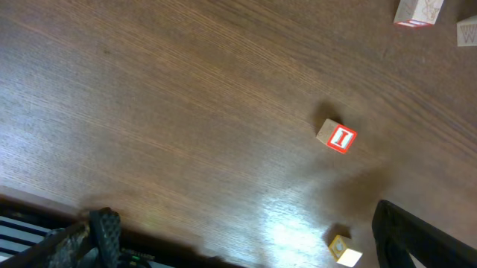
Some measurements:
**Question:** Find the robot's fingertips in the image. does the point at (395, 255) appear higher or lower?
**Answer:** Lower.

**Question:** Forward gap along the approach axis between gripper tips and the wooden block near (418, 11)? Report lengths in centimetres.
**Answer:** 22.5 cm.

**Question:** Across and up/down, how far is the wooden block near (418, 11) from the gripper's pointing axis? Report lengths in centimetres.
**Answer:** Right: 19.7 cm; up: 7.8 cm.

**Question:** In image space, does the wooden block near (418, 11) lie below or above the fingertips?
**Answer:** Above.

